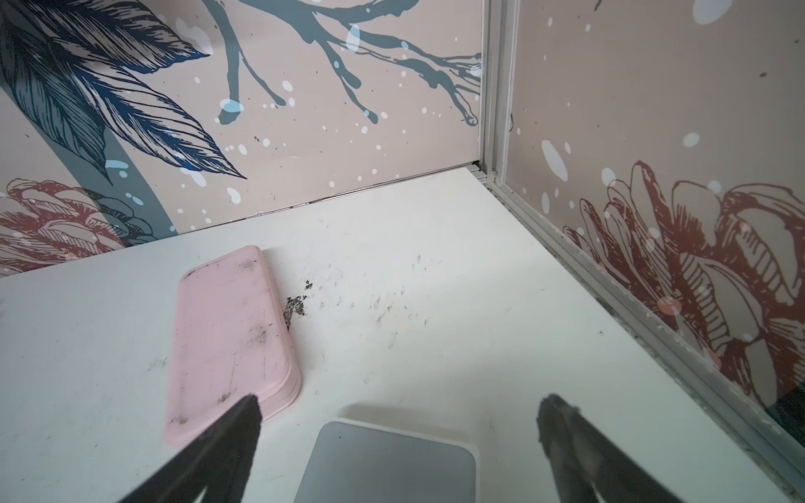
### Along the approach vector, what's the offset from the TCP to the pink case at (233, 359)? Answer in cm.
10.3cm

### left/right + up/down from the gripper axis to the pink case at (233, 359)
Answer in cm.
Left 13.1cm, down 8.8cm

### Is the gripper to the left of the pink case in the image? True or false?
False

